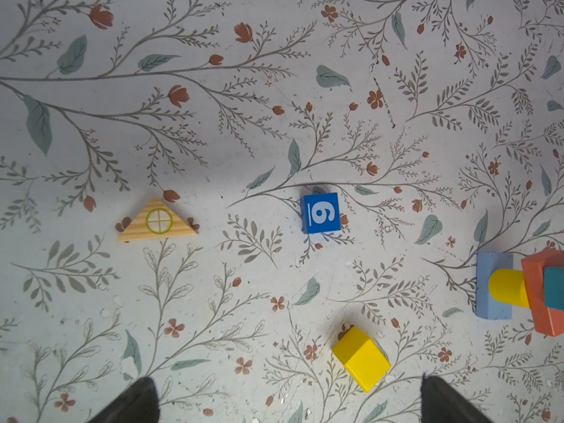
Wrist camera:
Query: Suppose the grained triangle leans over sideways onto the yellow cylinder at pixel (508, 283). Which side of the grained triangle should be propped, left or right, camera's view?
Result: Right
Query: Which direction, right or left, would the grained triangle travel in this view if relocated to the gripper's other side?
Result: Right
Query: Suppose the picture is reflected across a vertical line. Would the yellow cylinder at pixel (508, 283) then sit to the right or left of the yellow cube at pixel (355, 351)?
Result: Left
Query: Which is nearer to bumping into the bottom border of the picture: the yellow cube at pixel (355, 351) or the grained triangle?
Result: The yellow cube
